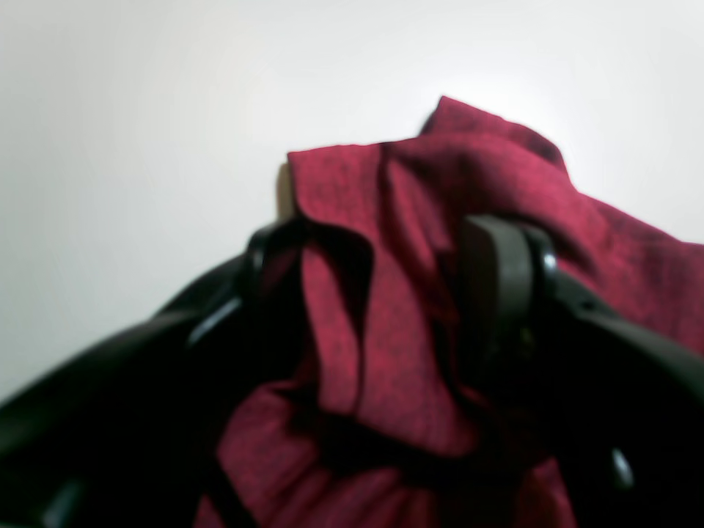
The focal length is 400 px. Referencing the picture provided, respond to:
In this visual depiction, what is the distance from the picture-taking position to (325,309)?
10.5 centimetres

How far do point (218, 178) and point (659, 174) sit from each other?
0.511 ft

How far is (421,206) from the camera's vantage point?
0.384 feet

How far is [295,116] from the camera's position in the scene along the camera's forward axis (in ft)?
0.433

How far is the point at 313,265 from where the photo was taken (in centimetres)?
10.9

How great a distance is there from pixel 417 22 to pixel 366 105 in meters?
0.041

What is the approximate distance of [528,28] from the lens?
148 millimetres

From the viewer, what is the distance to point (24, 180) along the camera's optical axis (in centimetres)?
12.1

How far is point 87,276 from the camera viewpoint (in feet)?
0.381

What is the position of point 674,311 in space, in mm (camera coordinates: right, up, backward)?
(103, -15, -118)

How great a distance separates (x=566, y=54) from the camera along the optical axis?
5.77 inches

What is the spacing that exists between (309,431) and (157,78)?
11.7 centimetres

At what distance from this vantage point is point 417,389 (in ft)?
0.324

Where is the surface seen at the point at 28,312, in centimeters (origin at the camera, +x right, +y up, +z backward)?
(-8.6, -1.3, -11.3)

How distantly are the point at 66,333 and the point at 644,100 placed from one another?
20.9cm

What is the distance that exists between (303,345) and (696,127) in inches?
6.69

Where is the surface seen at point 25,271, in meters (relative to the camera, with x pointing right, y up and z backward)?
(-0.088, -0.002, -0.115)

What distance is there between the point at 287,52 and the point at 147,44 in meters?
0.044
